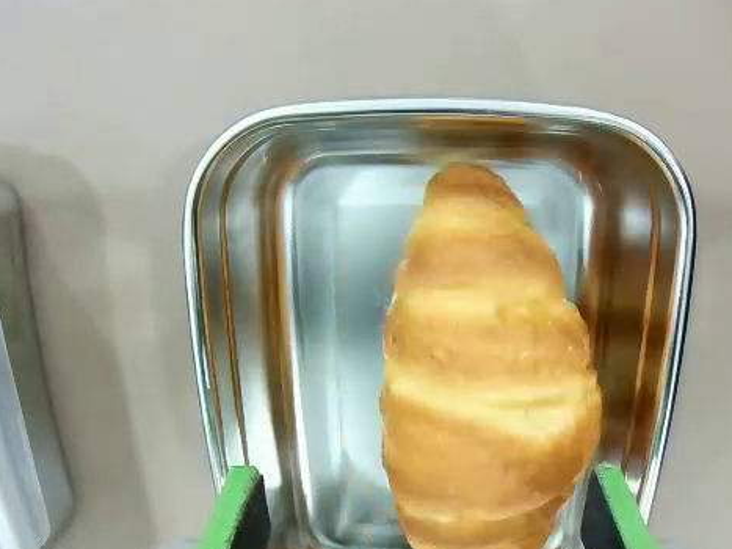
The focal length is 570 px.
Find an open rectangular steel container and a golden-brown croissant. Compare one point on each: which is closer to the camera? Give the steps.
Open rectangular steel container: at (243, 403), depth ≈ 16.1 cm
Golden-brown croissant: at (486, 397), depth ≈ 13.3 cm
Depths: 13.3 < 16.1
Answer: golden-brown croissant
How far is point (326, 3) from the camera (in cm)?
16.4
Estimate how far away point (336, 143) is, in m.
0.165
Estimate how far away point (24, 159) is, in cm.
18.0
